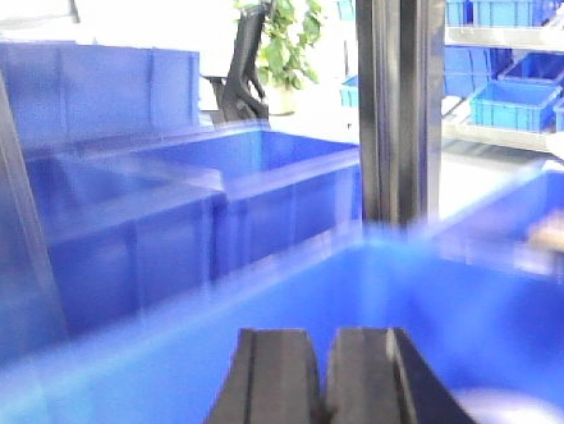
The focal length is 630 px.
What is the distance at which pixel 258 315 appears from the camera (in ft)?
1.69

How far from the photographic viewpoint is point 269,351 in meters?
0.11

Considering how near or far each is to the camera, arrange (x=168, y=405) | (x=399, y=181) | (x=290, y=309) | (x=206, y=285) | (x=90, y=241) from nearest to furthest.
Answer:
(x=168, y=405) → (x=290, y=309) → (x=90, y=241) → (x=206, y=285) → (x=399, y=181)

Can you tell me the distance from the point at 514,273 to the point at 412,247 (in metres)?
0.10

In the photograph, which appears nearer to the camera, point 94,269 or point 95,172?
point 94,269

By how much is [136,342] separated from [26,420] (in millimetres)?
78

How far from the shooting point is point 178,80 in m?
1.15

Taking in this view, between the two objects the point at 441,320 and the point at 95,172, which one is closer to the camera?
the point at 441,320

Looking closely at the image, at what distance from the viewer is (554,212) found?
3.189 ft

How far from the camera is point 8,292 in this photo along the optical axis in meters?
0.44

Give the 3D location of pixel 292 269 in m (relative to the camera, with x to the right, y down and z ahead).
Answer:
(0.009, 0.050, 0.550)

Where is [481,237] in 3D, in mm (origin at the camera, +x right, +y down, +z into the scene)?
(250, 32, 785)

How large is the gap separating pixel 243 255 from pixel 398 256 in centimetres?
22.2

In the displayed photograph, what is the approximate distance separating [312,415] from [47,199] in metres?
0.82

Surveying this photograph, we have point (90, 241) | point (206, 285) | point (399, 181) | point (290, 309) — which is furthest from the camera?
point (399, 181)

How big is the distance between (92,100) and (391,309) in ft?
2.05

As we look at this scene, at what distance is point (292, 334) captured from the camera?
0.375 ft

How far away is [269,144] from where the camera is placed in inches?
43.15

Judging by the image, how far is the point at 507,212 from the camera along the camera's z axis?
33.38 inches

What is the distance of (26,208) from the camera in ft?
1.42

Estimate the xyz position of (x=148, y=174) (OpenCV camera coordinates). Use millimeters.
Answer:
(-157, -44, 763)

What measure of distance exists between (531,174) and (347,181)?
27.6cm

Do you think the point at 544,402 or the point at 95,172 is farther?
the point at 95,172
